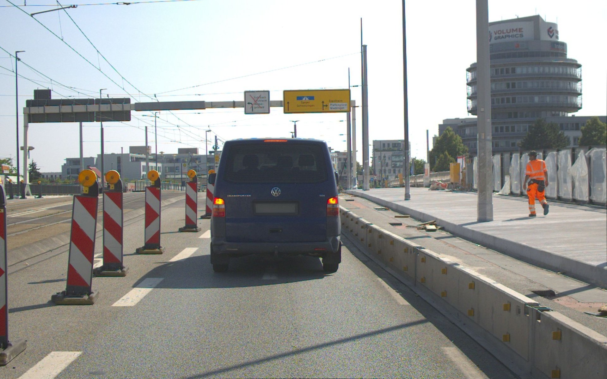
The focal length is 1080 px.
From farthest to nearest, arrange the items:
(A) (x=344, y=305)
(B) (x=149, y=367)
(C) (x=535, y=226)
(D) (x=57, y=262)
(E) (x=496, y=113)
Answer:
(E) (x=496, y=113) → (C) (x=535, y=226) → (D) (x=57, y=262) → (A) (x=344, y=305) → (B) (x=149, y=367)

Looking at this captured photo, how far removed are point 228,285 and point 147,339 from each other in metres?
4.56

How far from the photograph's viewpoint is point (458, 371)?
8211 millimetres

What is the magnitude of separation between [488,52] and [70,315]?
696 inches

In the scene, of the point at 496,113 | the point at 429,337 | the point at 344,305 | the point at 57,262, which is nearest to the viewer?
the point at 429,337

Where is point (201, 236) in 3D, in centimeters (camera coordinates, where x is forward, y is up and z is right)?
(2421, -113, -223)

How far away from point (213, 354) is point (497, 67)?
19.5m

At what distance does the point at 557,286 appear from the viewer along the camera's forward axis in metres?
14.9

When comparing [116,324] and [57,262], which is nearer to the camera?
[116,324]

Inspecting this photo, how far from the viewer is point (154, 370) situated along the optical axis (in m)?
8.28

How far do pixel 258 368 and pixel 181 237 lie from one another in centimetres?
1600

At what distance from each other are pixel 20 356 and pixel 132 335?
168 cm

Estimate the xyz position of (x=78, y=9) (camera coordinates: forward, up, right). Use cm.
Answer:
(2697, 436, -555)

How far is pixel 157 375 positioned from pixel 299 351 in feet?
4.80

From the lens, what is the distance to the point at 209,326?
10584 millimetres

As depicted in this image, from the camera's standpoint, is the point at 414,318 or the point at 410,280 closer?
the point at 414,318

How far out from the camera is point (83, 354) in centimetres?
895

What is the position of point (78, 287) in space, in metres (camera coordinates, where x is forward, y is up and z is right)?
(12.23, -1.14, -2.52)

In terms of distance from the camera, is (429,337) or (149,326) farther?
(149,326)

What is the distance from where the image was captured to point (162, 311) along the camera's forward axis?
11618 millimetres

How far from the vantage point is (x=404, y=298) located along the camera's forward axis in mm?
12826

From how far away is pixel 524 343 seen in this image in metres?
8.08

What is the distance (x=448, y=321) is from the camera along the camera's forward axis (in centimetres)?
1084
